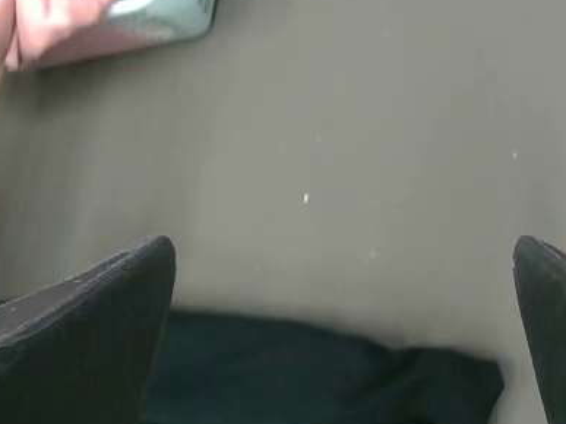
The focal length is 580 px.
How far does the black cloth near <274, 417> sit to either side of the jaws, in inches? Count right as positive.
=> -2.0
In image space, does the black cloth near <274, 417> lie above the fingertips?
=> no
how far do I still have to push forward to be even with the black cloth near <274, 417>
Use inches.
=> 1.4
